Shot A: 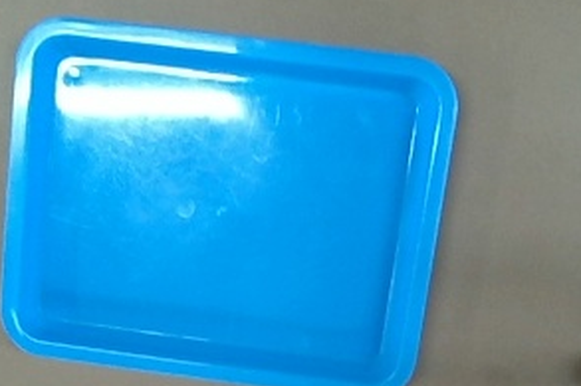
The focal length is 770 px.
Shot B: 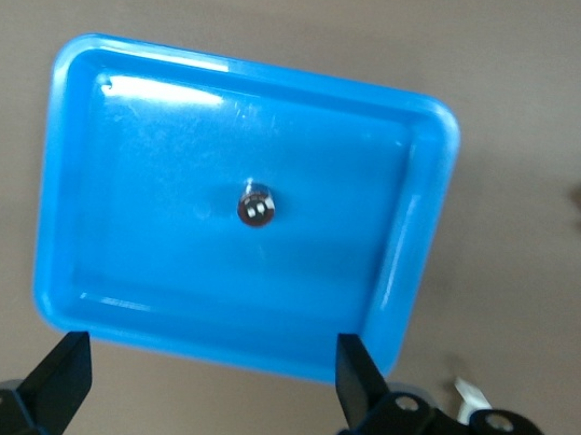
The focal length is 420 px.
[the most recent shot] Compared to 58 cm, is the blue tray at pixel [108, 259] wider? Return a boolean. false
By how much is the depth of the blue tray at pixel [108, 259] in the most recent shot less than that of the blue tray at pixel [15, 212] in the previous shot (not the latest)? 20.8 cm
